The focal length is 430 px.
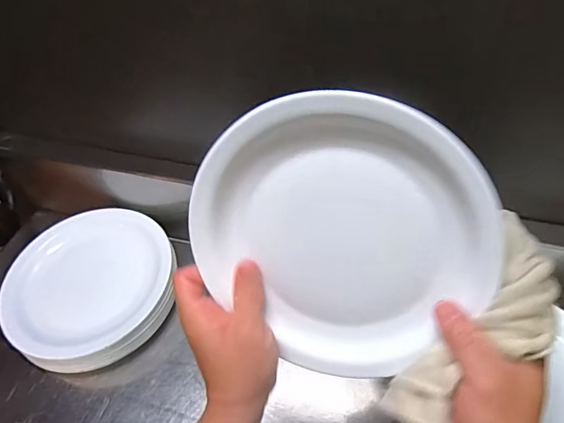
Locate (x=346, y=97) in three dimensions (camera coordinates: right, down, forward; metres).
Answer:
(0.041, -0.073, 0.273)

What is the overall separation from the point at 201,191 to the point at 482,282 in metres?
0.21

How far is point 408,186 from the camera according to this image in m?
0.29

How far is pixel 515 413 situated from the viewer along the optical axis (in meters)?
0.27

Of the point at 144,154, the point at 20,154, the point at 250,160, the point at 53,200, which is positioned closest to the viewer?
the point at 250,160

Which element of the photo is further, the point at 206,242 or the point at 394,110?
the point at 206,242

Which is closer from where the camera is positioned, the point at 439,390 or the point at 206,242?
the point at 439,390

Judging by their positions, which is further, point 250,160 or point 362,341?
point 362,341

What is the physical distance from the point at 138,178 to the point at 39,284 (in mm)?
237

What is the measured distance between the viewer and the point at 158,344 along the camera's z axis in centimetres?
60.7

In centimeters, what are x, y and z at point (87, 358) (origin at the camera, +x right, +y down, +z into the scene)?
(-24.2, 18.4, 55.7)

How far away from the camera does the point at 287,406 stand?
54.3cm

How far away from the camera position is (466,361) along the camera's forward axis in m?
0.28

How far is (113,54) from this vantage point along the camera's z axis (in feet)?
2.67

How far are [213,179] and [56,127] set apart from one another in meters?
0.57

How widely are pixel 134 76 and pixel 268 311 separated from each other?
2.113ft

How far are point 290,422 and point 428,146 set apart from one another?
41.4 centimetres

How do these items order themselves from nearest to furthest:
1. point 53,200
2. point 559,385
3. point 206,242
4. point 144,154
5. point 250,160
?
point 250,160, point 206,242, point 559,385, point 53,200, point 144,154

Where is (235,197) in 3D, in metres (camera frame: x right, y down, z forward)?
(-0.035, -0.011, 0.333)

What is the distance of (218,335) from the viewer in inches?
13.23

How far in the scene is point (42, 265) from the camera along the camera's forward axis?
64.2 cm

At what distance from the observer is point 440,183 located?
0.914 ft

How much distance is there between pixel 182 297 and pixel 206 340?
40 mm
